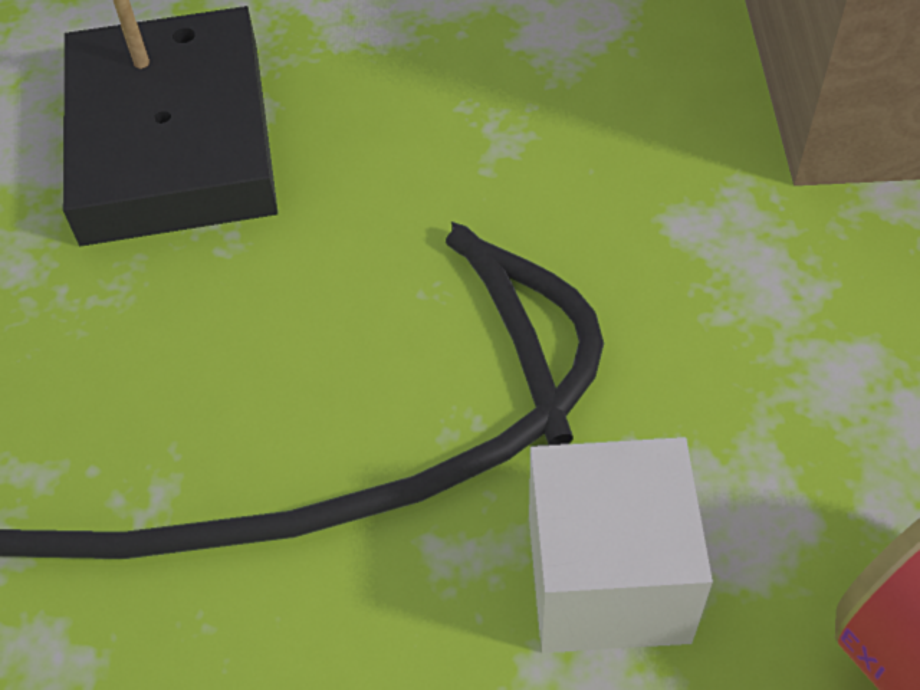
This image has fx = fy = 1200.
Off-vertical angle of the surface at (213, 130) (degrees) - 90°
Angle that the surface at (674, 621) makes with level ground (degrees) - 90°
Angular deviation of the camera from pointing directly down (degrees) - 35°
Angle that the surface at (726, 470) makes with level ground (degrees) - 0°
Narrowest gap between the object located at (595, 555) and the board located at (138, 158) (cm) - 12 cm
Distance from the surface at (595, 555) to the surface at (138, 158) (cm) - 18 cm
